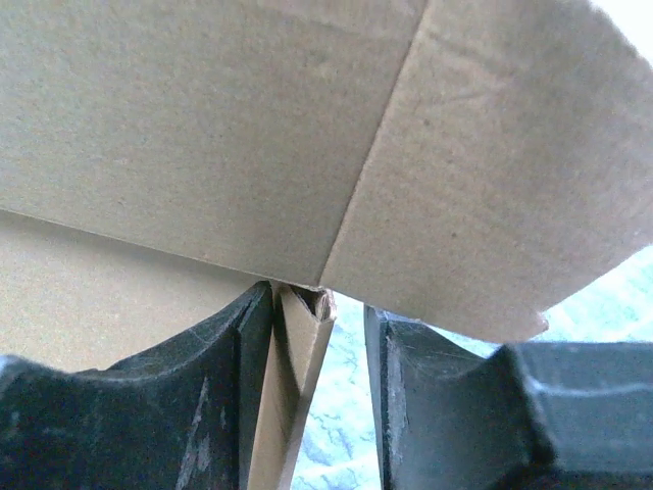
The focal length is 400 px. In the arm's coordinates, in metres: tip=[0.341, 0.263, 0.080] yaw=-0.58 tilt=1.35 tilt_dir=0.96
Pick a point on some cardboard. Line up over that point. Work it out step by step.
Cardboard: pixel (441, 165)
Spot straight below the gripper: (325, 287)
Error right in the image ≈ 0.012 m
Error up in the image ≈ -0.003 m
Image right, in the arm's axes = (cos(yaw), sin(yaw)) = (cos(-0.58), sin(-0.58)) = (0.836, -0.548)
Image up, in the arm's axes = (-sin(yaw), cos(yaw)) = (0.548, 0.836)
Move = error right · image right + error up · image up = 0.012 · (0.836, -0.548) + (-0.003) · (0.548, 0.836) = (0.008, -0.009) m
New position = tip + move = (0.341, 0.263) + (0.008, -0.009) = (0.349, 0.254) m
Length of the move = √(0.008² + (-0.009)²) = 0.012 m
Already lined up (within 0.02 m)? 0.012 < 0.02, so yes
